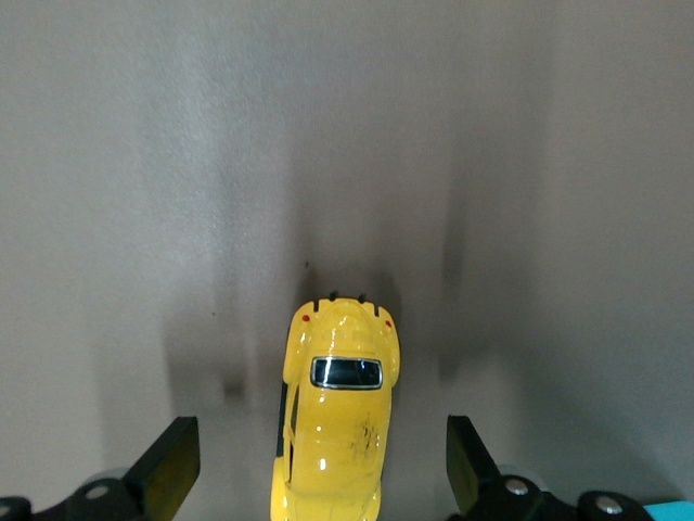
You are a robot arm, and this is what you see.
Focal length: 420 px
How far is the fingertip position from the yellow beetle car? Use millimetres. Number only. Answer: 30
